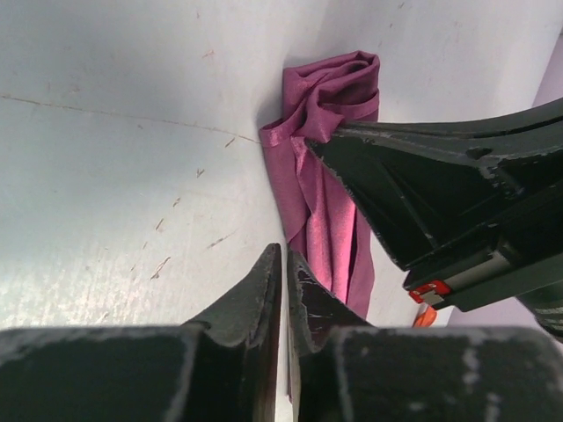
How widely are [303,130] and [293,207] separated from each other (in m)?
0.046

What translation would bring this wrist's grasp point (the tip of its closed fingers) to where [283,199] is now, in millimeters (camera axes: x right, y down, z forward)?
(1, -25, 53)

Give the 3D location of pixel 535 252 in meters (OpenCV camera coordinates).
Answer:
(0.093, 0.015, 0.136)

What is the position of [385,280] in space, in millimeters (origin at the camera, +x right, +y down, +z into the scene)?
(108, 72, 392)

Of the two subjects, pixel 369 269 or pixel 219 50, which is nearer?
pixel 219 50

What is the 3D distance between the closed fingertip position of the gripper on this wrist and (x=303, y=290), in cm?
5.1

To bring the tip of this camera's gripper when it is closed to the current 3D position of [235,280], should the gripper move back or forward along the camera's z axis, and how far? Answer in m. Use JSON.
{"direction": "forward", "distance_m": 0.052}

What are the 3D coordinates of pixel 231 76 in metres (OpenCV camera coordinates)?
(-0.020, -0.055, 0.155)

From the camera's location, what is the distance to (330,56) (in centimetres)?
19.9

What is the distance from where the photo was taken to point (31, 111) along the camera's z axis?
10.6 cm

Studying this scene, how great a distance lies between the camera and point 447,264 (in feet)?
0.507

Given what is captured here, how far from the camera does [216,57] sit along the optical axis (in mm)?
147

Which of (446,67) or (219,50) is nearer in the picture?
(219,50)

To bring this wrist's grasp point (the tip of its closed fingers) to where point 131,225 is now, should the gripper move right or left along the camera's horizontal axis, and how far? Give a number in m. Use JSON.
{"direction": "left", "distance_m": 0.057}

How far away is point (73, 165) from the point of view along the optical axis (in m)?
0.120

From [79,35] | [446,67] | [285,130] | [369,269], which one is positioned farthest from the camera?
[446,67]

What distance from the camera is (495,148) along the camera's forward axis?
0.457 feet

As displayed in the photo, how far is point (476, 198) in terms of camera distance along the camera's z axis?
15.3 cm

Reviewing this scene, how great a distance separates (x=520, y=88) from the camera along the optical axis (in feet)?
1.929

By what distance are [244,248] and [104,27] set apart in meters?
0.118

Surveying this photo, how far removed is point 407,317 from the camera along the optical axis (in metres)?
0.515

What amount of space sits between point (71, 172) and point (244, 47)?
8.4 centimetres

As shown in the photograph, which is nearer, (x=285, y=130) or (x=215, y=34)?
(x=215, y=34)

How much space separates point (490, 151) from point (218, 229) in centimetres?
11.9

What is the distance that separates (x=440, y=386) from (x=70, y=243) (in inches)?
5.02

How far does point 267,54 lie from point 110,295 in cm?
12.0

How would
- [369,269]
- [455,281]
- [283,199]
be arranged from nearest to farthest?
1. [455,281]
2. [283,199]
3. [369,269]
